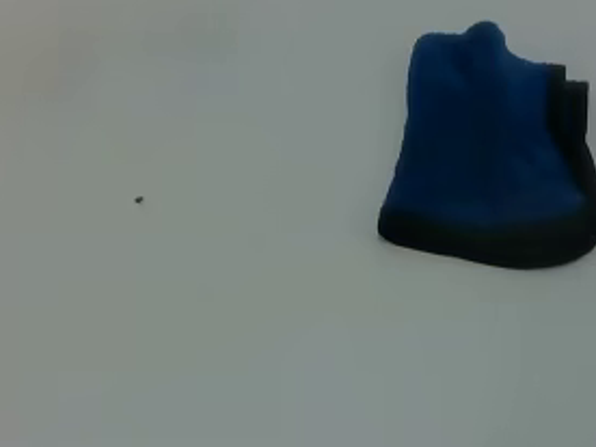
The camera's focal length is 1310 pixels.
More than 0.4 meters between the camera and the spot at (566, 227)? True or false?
True.

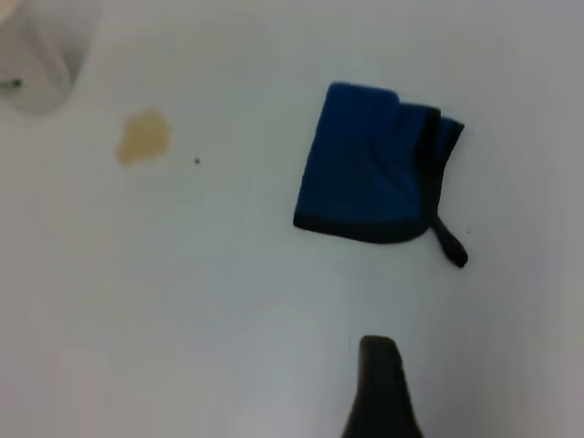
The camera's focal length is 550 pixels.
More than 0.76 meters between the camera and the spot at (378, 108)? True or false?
False.

